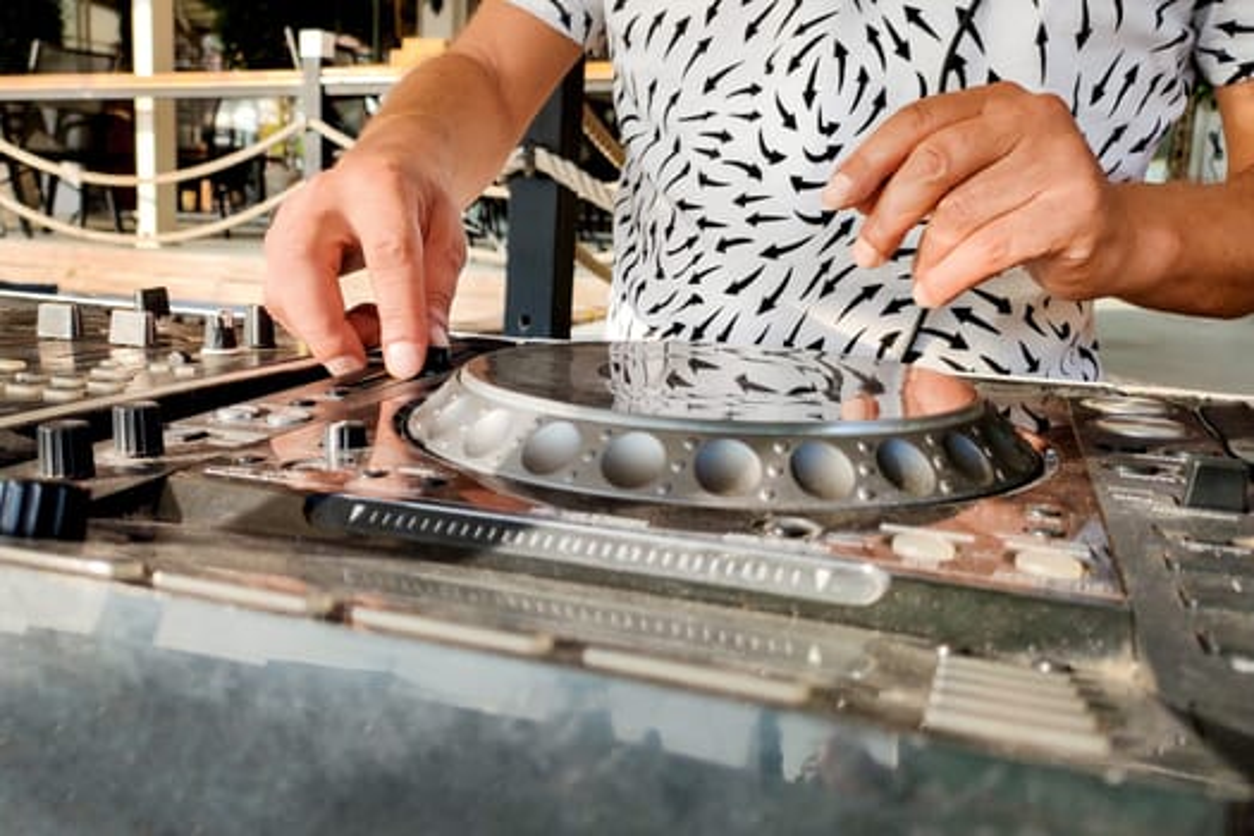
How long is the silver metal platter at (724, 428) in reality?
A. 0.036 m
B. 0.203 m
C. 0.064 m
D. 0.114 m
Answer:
B
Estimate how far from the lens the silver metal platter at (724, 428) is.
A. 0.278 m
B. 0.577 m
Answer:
B
